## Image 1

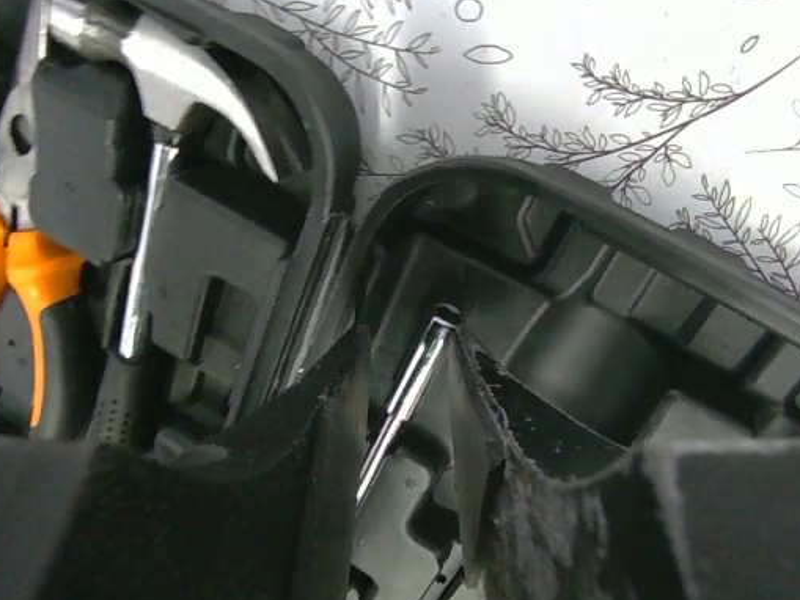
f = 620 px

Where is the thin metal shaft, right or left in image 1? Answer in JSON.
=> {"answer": "left"}
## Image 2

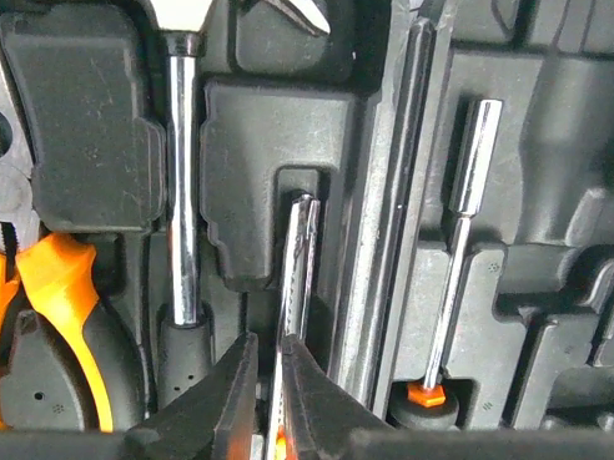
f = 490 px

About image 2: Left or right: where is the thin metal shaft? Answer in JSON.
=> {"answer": "left"}
